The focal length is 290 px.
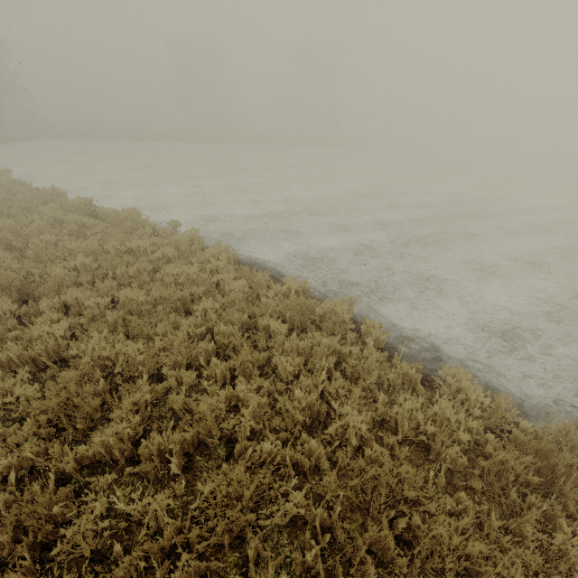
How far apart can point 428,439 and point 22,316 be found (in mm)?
7278

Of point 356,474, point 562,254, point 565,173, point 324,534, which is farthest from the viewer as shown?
point 565,173

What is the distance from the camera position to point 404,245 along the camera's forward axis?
10.3 m

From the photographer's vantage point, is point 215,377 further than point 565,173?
No

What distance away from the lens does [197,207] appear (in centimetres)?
1366

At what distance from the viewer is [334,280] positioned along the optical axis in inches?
305

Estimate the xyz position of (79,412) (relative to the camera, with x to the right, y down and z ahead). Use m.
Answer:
(-2.54, 1.50, 3.52)

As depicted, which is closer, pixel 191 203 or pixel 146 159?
pixel 191 203

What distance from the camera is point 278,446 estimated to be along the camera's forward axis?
337 centimetres

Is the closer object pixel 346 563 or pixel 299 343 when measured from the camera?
pixel 346 563

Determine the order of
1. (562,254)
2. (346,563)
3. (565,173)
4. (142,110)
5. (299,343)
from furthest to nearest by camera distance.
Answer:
(142,110) → (565,173) → (562,254) → (299,343) → (346,563)

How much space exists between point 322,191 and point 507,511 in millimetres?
17325

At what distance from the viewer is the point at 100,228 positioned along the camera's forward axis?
28.0 feet

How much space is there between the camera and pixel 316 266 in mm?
8398

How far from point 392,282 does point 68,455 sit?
23.9 ft

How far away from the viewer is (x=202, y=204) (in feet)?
46.5

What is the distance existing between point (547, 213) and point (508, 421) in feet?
54.5

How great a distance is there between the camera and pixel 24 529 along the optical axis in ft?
9.25

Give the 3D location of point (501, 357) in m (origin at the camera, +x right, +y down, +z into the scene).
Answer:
(4.04, 1.29, 5.49)
